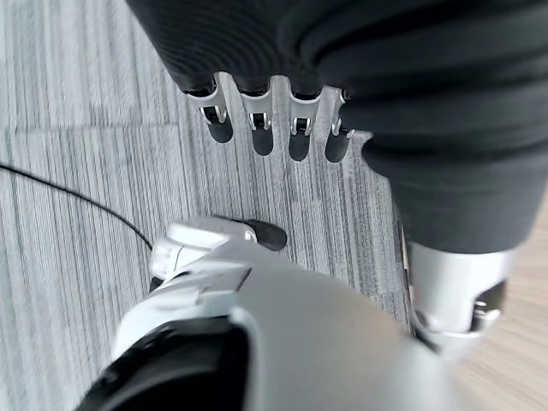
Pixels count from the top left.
[request] Where along the depth axis is pixel (x=390, y=386), counting from the camera? (in metres) Reply in plain English.
[reply] 0.069m.
[request] Please report the distance between the lens and pixel (x=36, y=82). (in metres) Reply in plain English.
[reply] 0.501m from the camera.
[request] Estimate the camera's range to pixel (x=333, y=187). (in metres) Reply in plain English.
[reply] Around 0.624m.
[request] Is pixel (x=419, y=256) further away from the camera than pixel (x=130, y=61)? Reply YES or NO.
[reply] NO
[request] Distance, pixel (x=390, y=386) to pixel (x=7, y=123)? (in metres) Reply in plain English.
[reply] Best guess: 0.725m.
[request] If you measured straight from pixel (x=36, y=82) to pixel (x=417, y=229) with a ruler, what would you get? (in metres) Reply in plain English.
[reply] Straight line: 0.711m.
